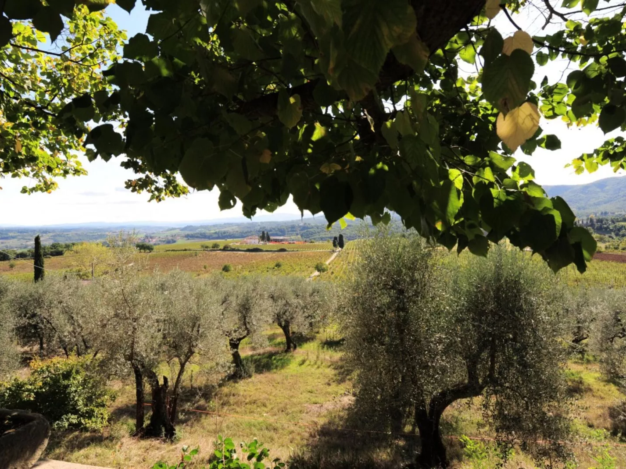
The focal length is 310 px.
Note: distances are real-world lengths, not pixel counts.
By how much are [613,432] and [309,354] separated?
18.4 m

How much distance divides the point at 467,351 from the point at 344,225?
10.2 metres

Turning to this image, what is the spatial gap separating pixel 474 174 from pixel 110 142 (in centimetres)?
178

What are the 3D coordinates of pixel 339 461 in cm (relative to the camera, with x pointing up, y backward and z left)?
(-745, -1030, -90)

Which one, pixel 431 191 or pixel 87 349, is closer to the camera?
pixel 431 191

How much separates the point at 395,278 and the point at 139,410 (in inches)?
460

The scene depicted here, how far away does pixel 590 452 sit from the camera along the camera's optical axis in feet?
33.5

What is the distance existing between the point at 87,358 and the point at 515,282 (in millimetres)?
17812

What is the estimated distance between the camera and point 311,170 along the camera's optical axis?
1.56m

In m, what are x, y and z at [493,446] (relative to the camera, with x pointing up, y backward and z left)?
(-6.85, -9.96, -5.85)

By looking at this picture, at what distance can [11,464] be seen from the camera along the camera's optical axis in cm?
579

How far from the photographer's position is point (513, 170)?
185 centimetres

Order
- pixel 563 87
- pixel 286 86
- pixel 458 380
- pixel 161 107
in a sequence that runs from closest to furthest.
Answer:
pixel 161 107 < pixel 286 86 < pixel 563 87 < pixel 458 380

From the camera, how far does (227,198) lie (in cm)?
167

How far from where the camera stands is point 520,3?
2.67 m

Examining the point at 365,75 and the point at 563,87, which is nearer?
the point at 365,75

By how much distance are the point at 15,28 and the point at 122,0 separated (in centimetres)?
513

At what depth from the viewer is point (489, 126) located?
8.91ft

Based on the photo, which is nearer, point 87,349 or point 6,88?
point 6,88

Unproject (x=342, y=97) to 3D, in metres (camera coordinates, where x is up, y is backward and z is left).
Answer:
(0.71, -1.62, -0.16)

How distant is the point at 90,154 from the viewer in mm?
2062

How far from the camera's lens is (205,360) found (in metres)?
15.7

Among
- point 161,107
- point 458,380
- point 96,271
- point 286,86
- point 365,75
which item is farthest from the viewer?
point 96,271
